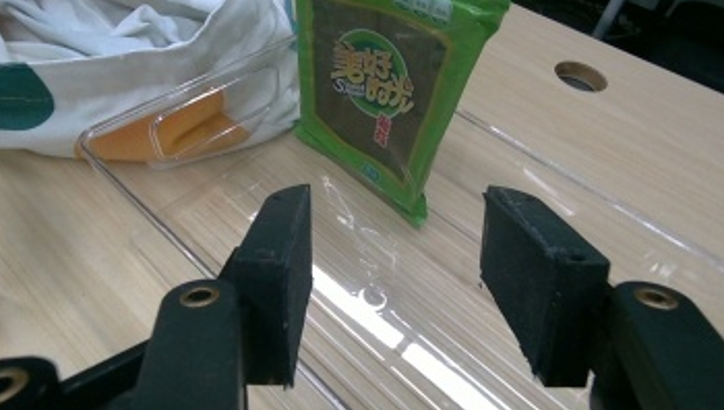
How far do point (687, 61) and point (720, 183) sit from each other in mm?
686

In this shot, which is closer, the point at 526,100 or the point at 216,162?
the point at 216,162

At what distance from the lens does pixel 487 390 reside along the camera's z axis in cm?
22.5

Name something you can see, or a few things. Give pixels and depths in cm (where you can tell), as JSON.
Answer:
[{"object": "packet", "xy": [391, 69], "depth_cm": 22.6}, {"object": "tray floor", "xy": [584, 224]}, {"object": "bag", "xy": [108, 27], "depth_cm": 35.5}]

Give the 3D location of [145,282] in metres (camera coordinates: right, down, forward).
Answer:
(-0.117, 0.042, 0.243)

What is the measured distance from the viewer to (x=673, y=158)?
1.170 ft

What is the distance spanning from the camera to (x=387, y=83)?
0.233 m

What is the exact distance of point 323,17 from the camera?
23.4cm

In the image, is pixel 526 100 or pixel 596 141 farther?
pixel 526 100

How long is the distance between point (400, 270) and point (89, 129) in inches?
7.38

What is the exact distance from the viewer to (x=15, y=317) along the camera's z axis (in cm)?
22.3

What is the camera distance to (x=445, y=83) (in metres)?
0.209

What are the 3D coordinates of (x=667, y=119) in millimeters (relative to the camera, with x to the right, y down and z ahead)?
(266, -75, 390)

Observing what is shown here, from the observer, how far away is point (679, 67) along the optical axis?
0.867m

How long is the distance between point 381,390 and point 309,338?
0.145ft

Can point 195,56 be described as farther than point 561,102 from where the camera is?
No

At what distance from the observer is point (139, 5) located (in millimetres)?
385

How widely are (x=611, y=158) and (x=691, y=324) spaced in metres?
0.327
